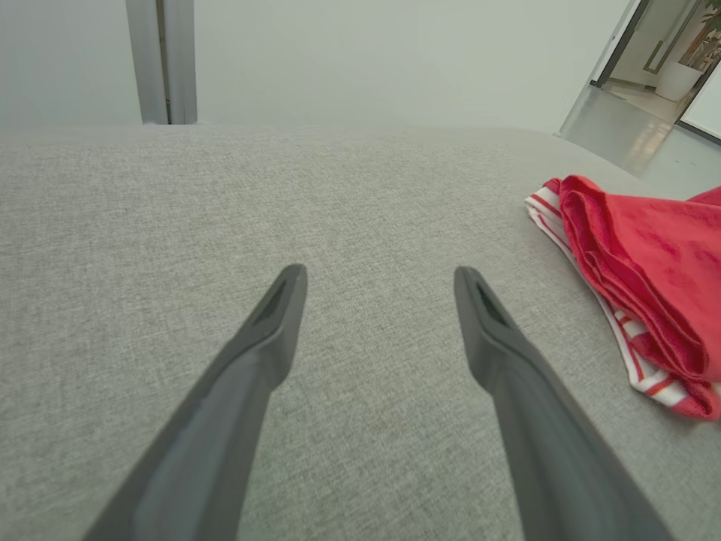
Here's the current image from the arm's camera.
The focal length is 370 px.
the point at column 228, row 71 observed depth: 21 inches
farther object (the point at column 212, row 121 | the point at column 432, row 392): the point at column 212, row 121
the point at column 598, row 216 observed depth: 9 inches
the point at column 402, row 110 camera distance: 28 inches
the point at column 628, row 278 depth estimate: 8 inches
the point at column 317, row 305 z-depth: 6 inches
